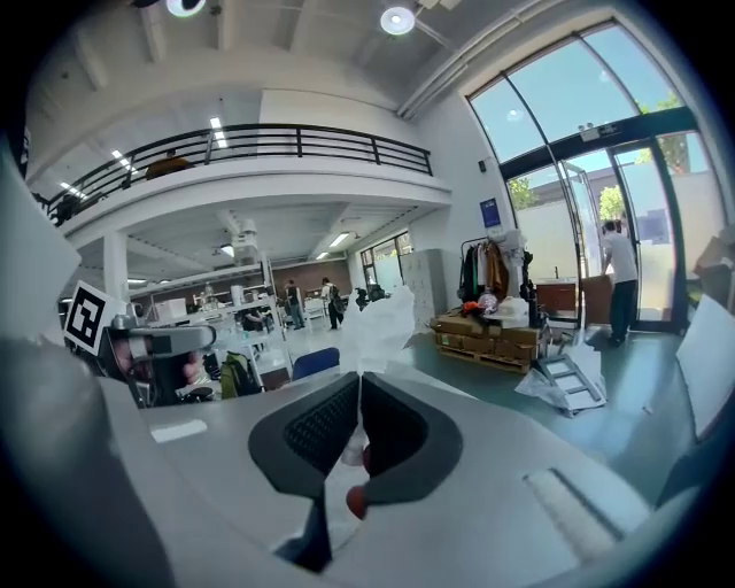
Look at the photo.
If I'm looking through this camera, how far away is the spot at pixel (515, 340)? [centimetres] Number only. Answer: 138.8
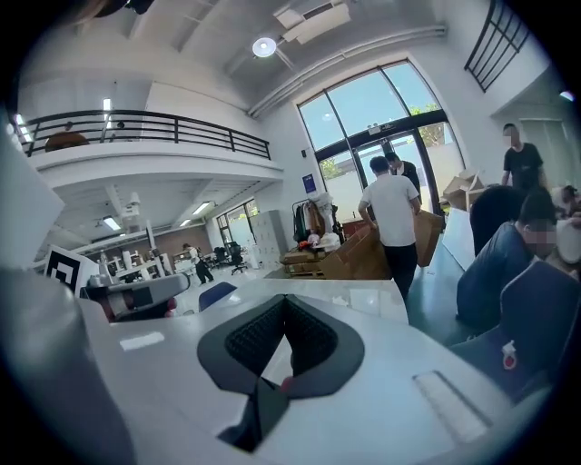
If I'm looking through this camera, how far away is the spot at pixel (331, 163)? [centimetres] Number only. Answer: 324.5
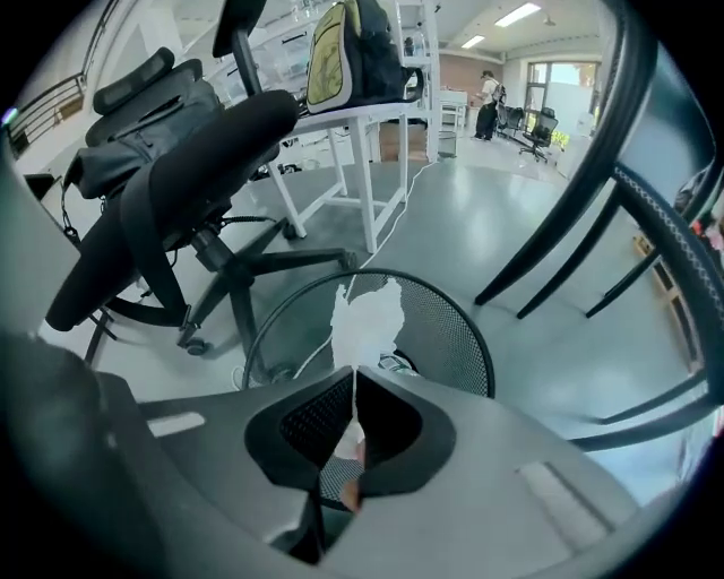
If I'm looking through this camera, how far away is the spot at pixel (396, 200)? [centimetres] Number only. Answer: 65.3
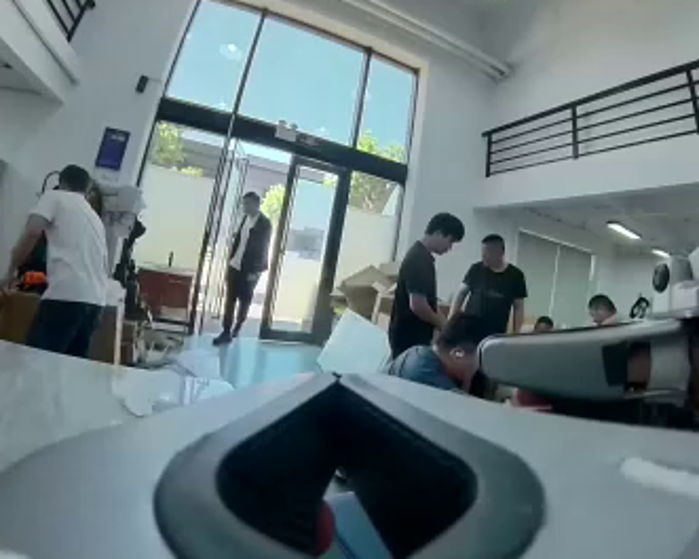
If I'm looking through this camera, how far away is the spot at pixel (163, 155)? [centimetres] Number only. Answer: 313.5
